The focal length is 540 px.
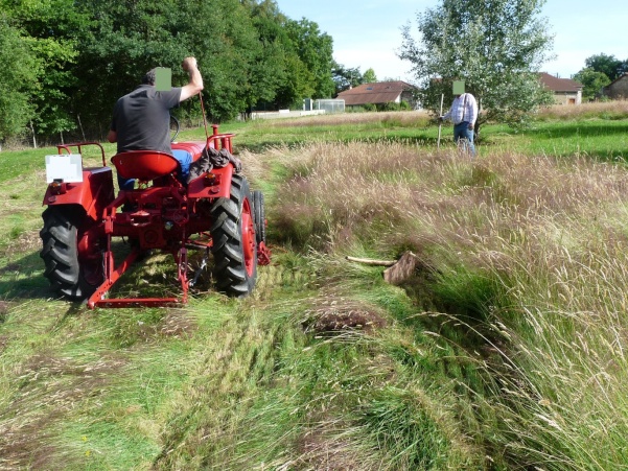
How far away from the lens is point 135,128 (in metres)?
4.13

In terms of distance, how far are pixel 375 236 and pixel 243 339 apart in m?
2.12

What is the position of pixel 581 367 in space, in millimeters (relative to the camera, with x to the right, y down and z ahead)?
(1149, 566, 2380)

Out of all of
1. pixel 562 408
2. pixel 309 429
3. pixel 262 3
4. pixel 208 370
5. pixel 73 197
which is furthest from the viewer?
pixel 262 3

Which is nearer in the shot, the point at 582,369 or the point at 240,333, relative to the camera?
the point at 582,369

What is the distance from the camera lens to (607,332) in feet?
7.88

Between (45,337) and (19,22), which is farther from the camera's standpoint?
(19,22)

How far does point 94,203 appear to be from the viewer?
442 centimetres

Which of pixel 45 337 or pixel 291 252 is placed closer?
pixel 45 337

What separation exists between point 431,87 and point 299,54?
5581cm

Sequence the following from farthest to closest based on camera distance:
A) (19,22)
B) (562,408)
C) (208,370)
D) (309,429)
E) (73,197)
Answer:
(19,22) > (73,197) > (208,370) > (309,429) > (562,408)

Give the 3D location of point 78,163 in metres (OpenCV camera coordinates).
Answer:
(-1.77, -0.54, 4.05)

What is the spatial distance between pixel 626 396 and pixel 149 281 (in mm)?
3799

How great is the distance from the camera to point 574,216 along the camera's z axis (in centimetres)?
413

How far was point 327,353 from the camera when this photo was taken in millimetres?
3237

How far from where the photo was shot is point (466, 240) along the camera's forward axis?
3884 mm

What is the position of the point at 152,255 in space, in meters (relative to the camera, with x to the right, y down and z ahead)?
(-1.69, 0.21, 5.64)

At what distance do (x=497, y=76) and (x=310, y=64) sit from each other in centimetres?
5676

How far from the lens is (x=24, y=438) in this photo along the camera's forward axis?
2.43 metres

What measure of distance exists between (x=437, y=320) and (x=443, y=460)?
1.42 m

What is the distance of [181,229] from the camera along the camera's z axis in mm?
4266

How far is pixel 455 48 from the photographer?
642 inches

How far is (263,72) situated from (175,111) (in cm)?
1596
